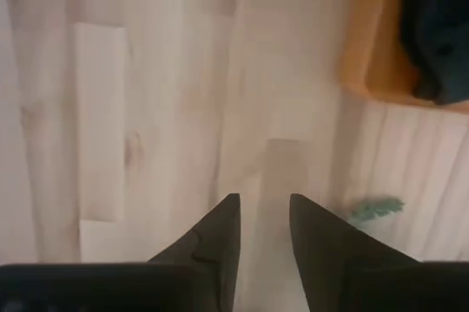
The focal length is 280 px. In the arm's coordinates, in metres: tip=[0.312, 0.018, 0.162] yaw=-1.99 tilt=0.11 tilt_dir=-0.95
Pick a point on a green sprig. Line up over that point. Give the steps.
Green sprig: at (378, 208)
Spot straight below the gripper: (242, 129)
Gap right in the image ~ 0.152 m
Gap up in the image ~ -0.091 m
Image right, in the arm's axes = (cos(yaw), sin(yaw)) = (cos(-1.99), sin(-1.99)) = (-0.407, -0.913)
Image up, in the arm's axes = (-sin(yaw), cos(yaw)) = (0.913, -0.407)
Move = gap right * image right + gap up * image up = 0.152 * (-0.407, -0.913) + (-0.091) * (0.913, -0.407) = (-0.145, -0.102) m
New position = tip + move = (0.312, 0.018) + (-0.145, -0.102) = (0.167, -0.084) m
Length of the move = sqrt((-0.145)**2 + (-0.102)**2) = 0.177 m
Lined up before the move (within 0.02 m)? 0.177 >= 0.02, so no
